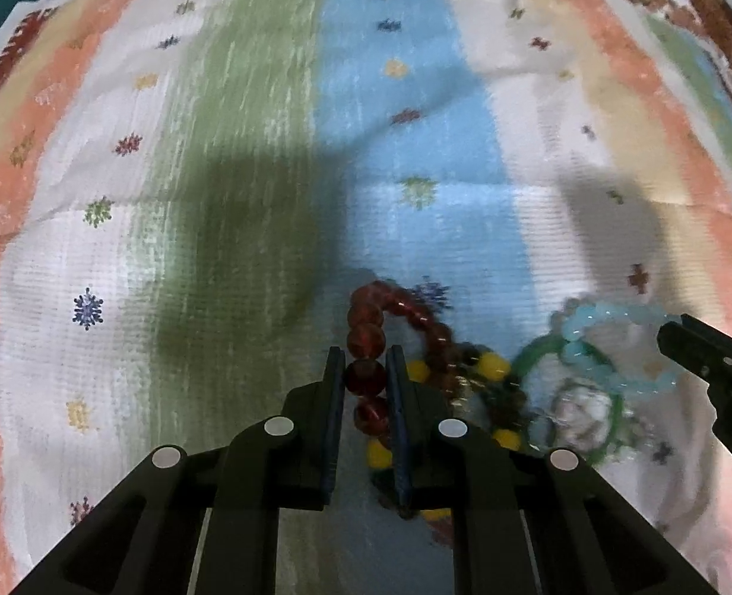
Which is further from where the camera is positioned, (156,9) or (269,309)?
(156,9)

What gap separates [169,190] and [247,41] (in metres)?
0.144

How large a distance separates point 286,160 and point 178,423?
5.95 inches

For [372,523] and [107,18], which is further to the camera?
[107,18]

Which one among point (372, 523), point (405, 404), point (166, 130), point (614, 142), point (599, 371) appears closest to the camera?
point (405, 404)

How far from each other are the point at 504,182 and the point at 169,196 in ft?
0.641

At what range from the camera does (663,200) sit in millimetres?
208

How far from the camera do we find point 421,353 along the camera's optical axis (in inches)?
6.66

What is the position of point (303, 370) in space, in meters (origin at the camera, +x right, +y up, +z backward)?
(-0.029, -0.034, -0.164)

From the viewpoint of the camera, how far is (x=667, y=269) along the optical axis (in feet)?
0.623

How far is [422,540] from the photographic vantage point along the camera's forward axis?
144 millimetres

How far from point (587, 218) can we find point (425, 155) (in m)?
0.110

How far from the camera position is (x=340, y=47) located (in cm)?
22.5

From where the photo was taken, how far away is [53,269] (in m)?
0.160

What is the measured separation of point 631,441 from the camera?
0.521 ft

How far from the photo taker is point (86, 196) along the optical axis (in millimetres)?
175

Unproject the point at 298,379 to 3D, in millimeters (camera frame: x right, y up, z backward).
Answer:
(-31, -38, -163)

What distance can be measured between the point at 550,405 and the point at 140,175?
0.267 m

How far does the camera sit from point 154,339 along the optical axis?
0.159 meters

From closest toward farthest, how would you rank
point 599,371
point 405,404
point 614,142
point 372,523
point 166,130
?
point 405,404 → point 372,523 → point 599,371 → point 166,130 → point 614,142

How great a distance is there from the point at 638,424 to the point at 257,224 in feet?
0.807

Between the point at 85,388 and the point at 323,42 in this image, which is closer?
the point at 85,388

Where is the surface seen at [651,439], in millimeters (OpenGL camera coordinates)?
(172, -90, -159)
